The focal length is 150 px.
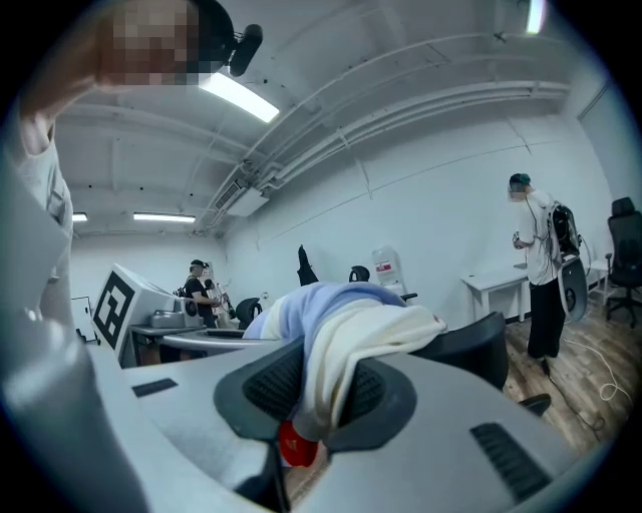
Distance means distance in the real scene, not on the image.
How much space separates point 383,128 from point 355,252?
1597 millimetres

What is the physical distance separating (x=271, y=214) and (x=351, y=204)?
5.378 ft

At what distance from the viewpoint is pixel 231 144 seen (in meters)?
1.783

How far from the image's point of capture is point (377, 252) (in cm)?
169.9

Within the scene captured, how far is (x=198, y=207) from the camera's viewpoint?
2.638 meters

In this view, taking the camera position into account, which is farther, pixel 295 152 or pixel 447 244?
pixel 295 152

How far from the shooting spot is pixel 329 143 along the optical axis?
153.9cm

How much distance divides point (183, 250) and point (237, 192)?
2.448 metres

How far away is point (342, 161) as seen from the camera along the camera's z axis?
6.622ft

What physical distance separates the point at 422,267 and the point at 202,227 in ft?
15.392

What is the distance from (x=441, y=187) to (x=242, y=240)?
3920mm

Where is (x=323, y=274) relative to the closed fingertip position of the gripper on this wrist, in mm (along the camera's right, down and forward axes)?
(38, 157, 2173)

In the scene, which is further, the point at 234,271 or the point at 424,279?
the point at 234,271

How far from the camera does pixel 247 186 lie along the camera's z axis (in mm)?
2202

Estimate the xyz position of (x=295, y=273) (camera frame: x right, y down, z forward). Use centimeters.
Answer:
(-44.7, 22.1, 257.0)

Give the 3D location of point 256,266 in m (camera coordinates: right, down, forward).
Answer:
(-1.421, 0.127, 3.152)

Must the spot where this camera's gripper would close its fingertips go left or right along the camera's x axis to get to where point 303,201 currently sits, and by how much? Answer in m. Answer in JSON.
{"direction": "left", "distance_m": 0.294}

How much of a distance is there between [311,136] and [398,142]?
4.222 feet

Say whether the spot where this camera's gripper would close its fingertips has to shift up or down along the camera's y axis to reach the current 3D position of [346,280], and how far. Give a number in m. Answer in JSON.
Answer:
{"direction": "down", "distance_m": 0.226}

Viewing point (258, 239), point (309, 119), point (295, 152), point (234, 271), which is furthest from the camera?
point (234, 271)

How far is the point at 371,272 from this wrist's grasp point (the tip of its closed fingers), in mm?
1912

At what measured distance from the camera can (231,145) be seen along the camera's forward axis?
5.910 feet

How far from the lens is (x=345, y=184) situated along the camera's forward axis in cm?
202.1

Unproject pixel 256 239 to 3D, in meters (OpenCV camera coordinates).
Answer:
(-1.413, -0.440, 3.120)

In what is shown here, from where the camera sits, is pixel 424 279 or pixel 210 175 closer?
pixel 424 279

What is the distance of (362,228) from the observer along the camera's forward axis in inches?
76.43

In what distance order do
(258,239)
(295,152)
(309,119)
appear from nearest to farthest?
(309,119) → (295,152) → (258,239)
